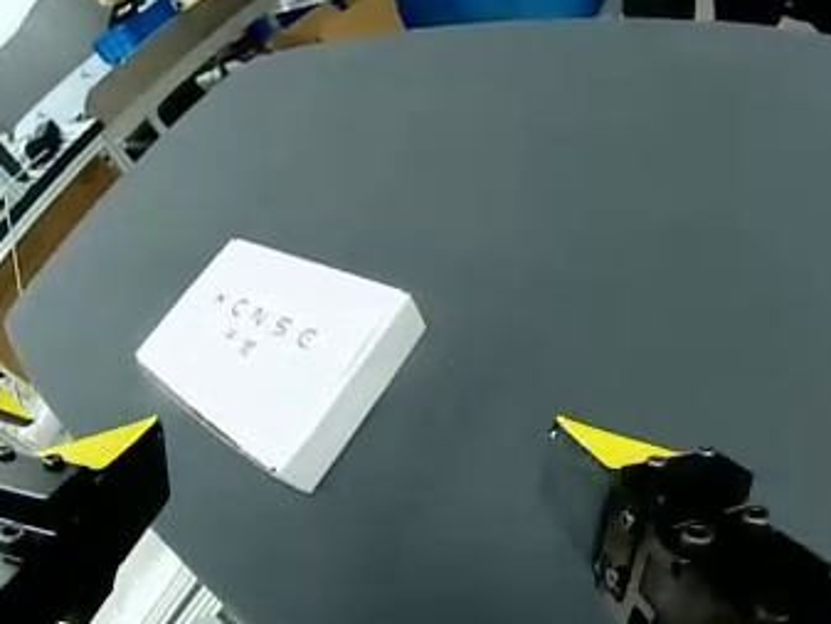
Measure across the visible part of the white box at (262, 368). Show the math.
Actual span ≈ 13.6 cm
Edge pixels: (217, 431), (335, 270)
Apparent span = √((335 - 217)² + (431 - 270)²) = 200 px
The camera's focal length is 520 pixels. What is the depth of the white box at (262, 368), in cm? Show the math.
Depth = focal length × actual span / apparent span = 520 × 13.6 / 200 = 35.4 cm
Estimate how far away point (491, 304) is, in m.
0.34
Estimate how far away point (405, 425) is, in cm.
30.7
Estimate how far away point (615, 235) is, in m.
0.34
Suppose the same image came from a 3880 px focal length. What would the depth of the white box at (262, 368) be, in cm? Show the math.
Depth = focal length × actual span / apparent span = 3880 × 13.6 / 200 = 263.8 cm
